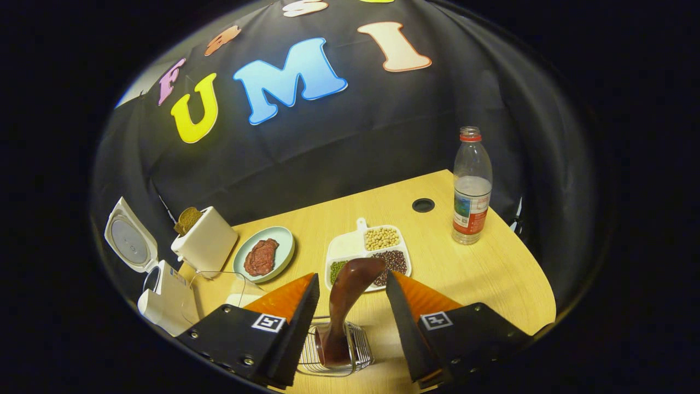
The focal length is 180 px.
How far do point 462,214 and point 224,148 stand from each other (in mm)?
737

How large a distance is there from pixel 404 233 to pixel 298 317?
299mm

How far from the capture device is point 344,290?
0.354 feet

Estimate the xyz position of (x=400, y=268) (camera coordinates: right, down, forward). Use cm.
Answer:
(8.3, 12.7, 26.6)

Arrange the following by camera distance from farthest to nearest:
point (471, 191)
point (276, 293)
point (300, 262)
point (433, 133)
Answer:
point (433, 133) > point (300, 262) > point (471, 191) > point (276, 293)

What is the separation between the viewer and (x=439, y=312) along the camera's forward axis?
6.8 cm

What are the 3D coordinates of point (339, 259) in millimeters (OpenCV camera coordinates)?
(-23, 127, 323)

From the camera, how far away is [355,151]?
513 mm

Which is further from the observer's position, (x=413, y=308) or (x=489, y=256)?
(x=489, y=256)

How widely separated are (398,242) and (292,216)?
1.184 ft

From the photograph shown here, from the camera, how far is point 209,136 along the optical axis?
18.23 inches

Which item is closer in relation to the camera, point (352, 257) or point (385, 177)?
point (352, 257)

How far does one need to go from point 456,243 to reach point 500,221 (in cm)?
12.1

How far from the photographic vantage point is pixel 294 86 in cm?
40.2

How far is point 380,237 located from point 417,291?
0.777 ft

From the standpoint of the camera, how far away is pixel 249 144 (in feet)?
1.63

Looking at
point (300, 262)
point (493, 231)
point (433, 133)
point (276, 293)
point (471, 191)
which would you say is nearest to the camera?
point (276, 293)

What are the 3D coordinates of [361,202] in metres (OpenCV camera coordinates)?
(0.029, 0.003, 0.491)

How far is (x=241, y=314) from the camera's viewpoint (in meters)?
0.06

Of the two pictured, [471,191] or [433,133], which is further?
[433,133]

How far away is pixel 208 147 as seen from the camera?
1.595 feet

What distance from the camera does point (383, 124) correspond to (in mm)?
464

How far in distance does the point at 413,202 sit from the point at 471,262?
222 millimetres
